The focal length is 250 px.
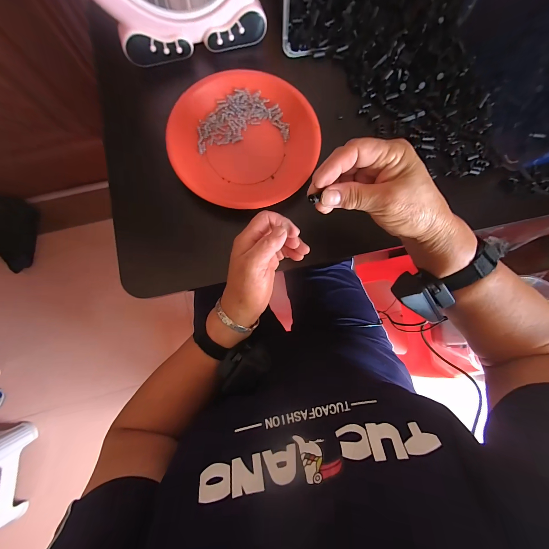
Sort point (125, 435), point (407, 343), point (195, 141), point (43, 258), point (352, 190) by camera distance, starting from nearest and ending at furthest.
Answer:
point (352, 190) → point (125, 435) → point (195, 141) → point (407, 343) → point (43, 258)

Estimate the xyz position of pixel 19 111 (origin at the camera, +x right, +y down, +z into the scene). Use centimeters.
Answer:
(-73.5, -47.1, 72.6)

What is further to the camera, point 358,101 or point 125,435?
point 358,101

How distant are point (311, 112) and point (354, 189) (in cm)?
18.4

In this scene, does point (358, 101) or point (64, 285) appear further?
point (64, 285)

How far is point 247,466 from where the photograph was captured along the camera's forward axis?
0.199m

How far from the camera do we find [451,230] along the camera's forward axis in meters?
0.231

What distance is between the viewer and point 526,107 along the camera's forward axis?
1.195 feet

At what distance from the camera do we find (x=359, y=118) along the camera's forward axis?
0.371m

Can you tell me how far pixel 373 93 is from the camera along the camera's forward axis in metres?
0.369

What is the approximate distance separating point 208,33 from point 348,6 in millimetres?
212

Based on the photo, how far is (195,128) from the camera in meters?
0.346

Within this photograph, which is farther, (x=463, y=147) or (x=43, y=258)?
(x=43, y=258)

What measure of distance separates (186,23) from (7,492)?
1392 millimetres

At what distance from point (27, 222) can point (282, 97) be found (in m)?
1.268

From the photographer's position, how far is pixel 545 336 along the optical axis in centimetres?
24.8

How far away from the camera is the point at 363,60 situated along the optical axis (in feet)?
1.212

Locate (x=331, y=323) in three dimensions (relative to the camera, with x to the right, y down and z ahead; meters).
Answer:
(0.111, 0.096, 0.487)

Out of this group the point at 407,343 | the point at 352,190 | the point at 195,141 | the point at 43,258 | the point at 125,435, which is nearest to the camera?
the point at 352,190

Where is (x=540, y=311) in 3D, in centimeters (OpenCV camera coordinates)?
(26.5, 3.7, 25.1)

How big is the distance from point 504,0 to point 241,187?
1.455ft

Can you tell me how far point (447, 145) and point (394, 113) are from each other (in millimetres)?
87

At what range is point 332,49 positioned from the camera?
0.376 m
